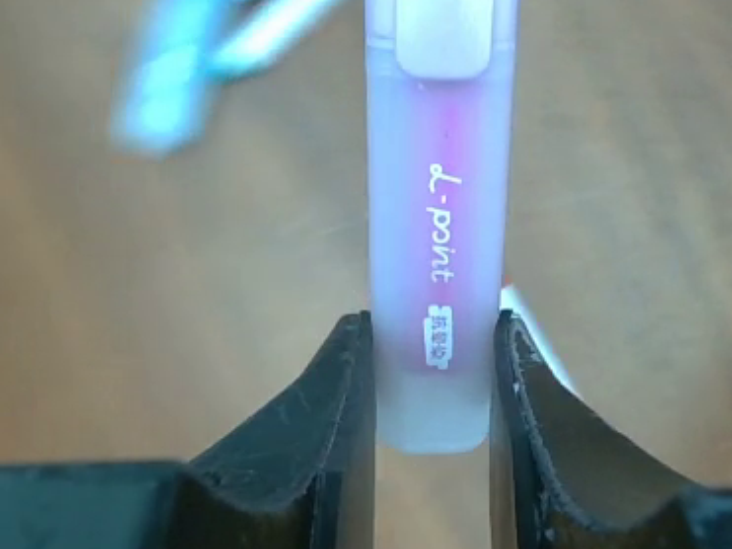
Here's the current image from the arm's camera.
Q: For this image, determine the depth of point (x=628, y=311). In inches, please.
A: 11.1 in
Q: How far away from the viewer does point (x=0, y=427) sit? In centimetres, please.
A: 32.7 cm
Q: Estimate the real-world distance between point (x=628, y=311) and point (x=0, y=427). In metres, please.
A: 0.252 m
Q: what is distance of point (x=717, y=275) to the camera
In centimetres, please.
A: 27.6 cm
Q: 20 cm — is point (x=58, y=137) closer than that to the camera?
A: no
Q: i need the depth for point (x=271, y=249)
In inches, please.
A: 11.7 in
